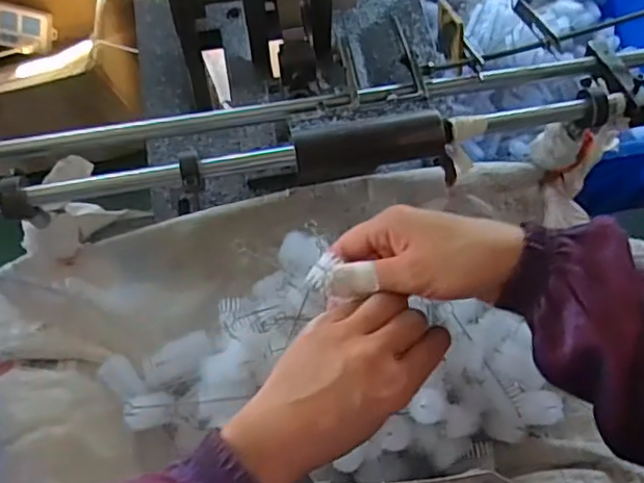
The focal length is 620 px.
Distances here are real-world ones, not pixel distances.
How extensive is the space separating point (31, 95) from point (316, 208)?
27.97 inches

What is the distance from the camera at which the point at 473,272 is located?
342 millimetres

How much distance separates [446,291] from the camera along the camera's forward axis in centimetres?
34.9

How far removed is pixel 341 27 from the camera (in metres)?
0.656

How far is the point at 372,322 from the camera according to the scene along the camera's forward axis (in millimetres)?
349

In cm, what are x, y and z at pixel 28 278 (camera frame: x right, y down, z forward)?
(-26.7, 3.3, 57.4)

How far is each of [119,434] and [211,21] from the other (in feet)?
1.391

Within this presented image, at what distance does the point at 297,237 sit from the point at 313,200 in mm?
47

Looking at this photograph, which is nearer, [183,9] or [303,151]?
[303,151]

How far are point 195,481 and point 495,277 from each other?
19.2 cm

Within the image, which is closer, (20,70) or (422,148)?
(422,148)

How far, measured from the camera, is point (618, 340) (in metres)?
0.323

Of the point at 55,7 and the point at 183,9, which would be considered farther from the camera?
the point at 55,7

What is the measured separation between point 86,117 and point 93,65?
9.7 cm

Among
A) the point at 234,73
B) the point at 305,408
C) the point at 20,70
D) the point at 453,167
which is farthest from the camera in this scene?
the point at 20,70

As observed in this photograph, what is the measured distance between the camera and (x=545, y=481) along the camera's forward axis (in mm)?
480

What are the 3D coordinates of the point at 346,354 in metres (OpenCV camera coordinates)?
(0.013, 0.059, 0.331)

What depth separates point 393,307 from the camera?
35.6 centimetres

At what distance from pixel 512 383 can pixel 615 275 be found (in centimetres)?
18.9

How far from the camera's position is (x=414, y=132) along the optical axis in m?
0.481

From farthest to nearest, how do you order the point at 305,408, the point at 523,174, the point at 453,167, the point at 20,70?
the point at 20,70 > the point at 523,174 > the point at 453,167 > the point at 305,408

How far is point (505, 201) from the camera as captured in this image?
58.4 centimetres

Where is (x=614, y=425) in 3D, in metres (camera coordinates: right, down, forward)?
(0.167, 0.105, 0.357)
